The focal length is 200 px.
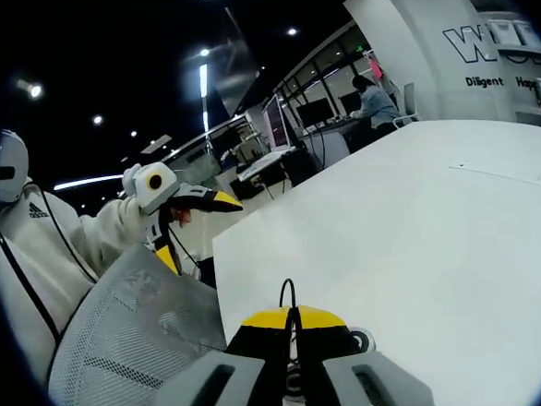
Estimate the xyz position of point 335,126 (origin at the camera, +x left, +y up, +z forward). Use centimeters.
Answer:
(-72.4, 88.2, 202.6)

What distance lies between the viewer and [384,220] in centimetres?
29.3

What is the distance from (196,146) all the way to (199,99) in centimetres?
147.2

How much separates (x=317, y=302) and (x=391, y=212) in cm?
20.9

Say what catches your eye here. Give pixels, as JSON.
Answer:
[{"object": "ring", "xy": [286, 294]}]

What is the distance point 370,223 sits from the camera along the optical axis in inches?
12.07

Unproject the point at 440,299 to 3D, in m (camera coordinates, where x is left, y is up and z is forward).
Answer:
(-0.175, -0.099, 0.125)

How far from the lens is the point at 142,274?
0.836 ft

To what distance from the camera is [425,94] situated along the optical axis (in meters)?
1.31

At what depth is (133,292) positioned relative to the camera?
21.2 cm

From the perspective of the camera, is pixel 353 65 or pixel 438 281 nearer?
pixel 438 281

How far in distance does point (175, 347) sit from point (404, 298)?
0.29 m

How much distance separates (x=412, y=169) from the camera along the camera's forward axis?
1.284ft

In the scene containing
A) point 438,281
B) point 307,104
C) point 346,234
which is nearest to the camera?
point 438,281

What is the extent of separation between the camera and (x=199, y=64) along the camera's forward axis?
7.679 ft

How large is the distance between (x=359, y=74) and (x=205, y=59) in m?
2.63

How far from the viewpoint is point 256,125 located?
477.0 cm

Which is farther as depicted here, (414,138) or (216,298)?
(414,138)
